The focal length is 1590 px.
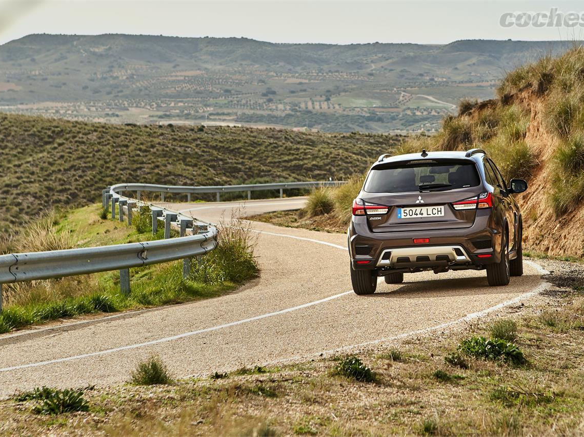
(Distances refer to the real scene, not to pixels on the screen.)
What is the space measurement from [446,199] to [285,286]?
5.74 metres

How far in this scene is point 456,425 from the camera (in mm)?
9230

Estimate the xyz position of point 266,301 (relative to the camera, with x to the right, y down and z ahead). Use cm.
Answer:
(-35, 115, 2197)

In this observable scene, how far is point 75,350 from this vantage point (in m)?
15.9

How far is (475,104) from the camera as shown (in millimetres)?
53784

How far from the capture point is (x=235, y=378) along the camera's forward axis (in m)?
11.8

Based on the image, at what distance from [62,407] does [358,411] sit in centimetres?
189

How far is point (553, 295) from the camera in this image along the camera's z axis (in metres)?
19.8

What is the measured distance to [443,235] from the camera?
793 inches

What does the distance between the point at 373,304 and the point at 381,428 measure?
10.8 meters

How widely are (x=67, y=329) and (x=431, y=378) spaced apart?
7.84 meters

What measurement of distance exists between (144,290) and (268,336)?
826 centimetres

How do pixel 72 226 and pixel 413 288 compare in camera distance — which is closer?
pixel 413 288

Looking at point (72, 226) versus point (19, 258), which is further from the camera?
point (72, 226)

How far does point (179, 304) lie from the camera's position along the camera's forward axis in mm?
22977

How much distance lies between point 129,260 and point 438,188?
5.26 metres

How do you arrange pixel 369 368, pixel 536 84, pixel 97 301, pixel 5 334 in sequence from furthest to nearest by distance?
pixel 536 84, pixel 97 301, pixel 5 334, pixel 369 368

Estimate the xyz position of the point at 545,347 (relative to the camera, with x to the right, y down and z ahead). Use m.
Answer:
(2.24, 1.14, 14.06)

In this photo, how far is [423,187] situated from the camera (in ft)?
67.2

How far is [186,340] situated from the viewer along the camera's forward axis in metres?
16.4

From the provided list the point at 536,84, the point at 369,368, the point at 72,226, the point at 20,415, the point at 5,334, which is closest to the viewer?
the point at 20,415

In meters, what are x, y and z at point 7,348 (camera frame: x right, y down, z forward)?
(-2.97, 1.35, 16.61)

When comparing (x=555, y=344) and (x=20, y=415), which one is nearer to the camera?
(x=20, y=415)
